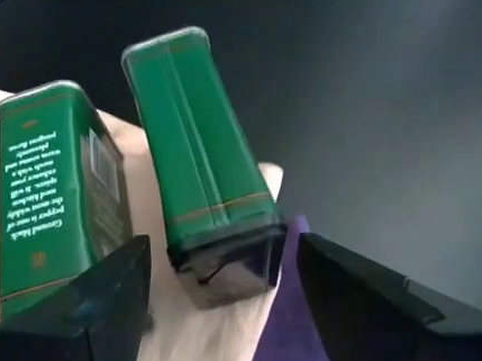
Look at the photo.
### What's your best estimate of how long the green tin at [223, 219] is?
about 0.094 m

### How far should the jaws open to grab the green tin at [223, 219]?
about 0.026 m

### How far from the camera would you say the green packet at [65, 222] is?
about 0.109 m

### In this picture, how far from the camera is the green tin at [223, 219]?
about 0.094 m

